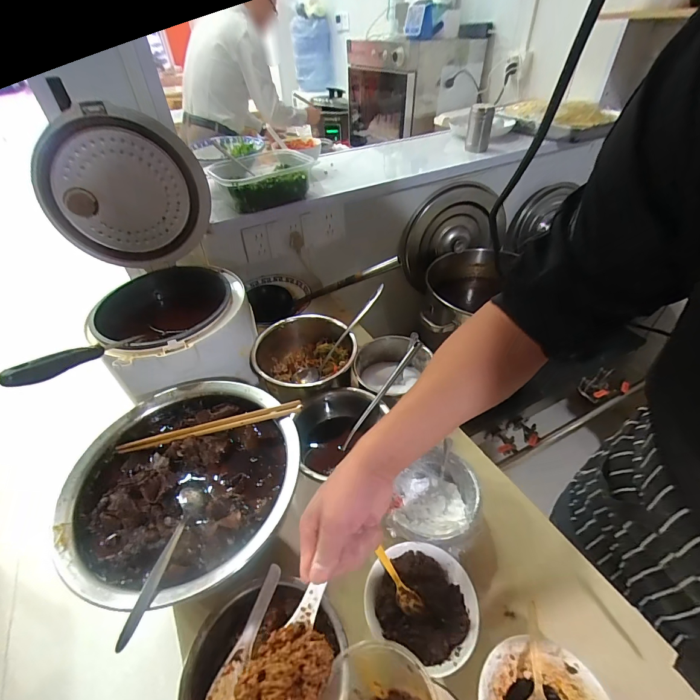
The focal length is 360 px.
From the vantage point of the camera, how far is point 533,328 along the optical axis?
0.360m

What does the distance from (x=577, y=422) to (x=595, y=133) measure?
2.973 feet

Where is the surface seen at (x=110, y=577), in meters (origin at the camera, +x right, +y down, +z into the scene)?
(-0.261, 0.248, 0.394)

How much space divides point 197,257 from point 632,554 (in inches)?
34.44

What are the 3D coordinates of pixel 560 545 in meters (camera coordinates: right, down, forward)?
(0.302, 0.279, 0.518)

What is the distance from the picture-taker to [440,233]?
1.130 metres

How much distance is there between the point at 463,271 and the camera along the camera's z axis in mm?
1167

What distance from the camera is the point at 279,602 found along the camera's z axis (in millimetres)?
446

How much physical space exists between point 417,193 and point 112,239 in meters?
0.736

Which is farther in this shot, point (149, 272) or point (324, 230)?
point (324, 230)

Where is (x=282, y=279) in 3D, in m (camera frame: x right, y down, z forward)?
(-0.172, -0.180, 0.918)

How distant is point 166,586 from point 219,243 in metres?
0.614

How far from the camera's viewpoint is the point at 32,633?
1005mm

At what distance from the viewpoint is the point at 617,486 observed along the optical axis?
0.489 m

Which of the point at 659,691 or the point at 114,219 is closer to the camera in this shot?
the point at 659,691

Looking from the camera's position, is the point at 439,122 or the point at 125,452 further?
the point at 439,122

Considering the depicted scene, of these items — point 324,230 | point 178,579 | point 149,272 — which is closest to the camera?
point 178,579

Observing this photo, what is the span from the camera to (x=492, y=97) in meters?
1.610

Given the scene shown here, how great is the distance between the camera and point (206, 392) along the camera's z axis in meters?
0.554

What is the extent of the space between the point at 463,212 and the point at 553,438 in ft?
2.470

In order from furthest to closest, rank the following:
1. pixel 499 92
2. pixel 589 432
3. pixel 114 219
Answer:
pixel 499 92 > pixel 589 432 > pixel 114 219

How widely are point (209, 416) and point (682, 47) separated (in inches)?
22.55

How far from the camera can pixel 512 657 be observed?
41.3 cm
